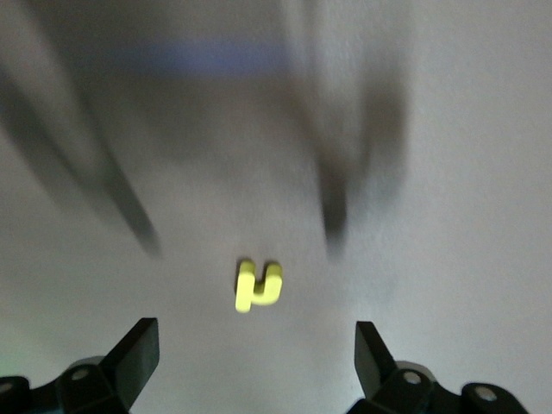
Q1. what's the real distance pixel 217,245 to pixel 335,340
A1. 11.2 cm

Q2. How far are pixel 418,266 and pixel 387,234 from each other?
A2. 3.1 cm

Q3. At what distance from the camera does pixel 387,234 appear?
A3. 16.2 cm

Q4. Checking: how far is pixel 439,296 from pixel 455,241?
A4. 4.3 cm

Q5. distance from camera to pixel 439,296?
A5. 19.2 cm

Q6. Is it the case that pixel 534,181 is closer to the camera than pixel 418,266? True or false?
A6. True

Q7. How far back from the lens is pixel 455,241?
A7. 16.5 cm

